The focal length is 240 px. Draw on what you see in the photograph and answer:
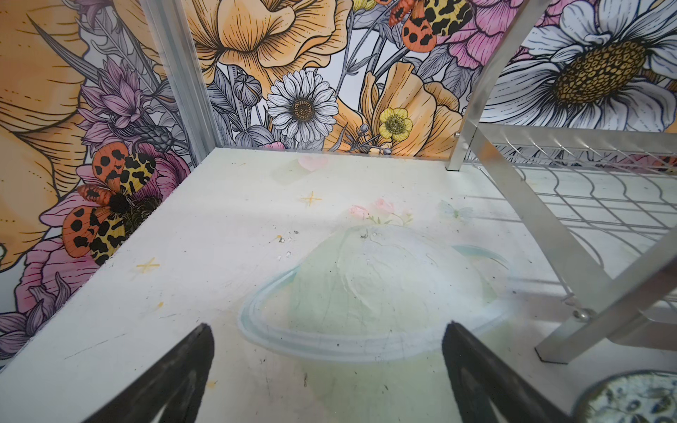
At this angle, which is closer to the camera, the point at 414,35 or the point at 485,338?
the point at 485,338

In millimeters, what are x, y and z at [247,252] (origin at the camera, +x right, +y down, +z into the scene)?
(-91, 50, 264)

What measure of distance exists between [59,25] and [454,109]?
0.510 m

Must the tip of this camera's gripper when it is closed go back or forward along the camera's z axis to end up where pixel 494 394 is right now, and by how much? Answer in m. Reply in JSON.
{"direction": "back", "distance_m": 0.023}

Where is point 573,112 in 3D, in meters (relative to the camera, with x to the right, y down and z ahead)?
(0.395, -0.138, 0.384)

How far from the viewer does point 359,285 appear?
0.768 ft

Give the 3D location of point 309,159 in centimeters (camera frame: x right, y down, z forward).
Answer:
(-3.7, -7.3, 41.4)

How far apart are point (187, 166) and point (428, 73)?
44.4cm

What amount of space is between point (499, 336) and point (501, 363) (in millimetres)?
167

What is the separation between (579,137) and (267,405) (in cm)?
50.5

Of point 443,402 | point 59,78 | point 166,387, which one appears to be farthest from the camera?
point 59,78

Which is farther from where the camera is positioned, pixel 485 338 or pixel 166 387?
pixel 485 338

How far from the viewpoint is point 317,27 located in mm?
356

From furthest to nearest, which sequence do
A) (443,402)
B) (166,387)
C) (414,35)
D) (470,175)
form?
(470,175) → (414,35) → (443,402) → (166,387)

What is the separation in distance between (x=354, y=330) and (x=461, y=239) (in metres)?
0.165

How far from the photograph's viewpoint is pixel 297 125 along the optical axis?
45.1 centimetres

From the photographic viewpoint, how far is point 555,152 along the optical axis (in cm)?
36.8

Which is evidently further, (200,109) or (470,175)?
(200,109)

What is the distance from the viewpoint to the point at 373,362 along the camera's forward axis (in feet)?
0.607

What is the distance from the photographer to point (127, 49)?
0.311 metres

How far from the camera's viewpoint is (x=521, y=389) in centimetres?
6.4

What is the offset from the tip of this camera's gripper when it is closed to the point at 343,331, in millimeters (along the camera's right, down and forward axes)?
(12, 51, 108)

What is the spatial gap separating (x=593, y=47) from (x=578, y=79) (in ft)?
0.130

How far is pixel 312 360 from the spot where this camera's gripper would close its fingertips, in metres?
0.112

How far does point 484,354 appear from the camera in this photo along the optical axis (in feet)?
0.252

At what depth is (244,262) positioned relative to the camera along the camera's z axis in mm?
253

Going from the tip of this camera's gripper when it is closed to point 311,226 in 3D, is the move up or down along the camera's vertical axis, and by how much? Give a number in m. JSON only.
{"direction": "up", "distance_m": 0.025}
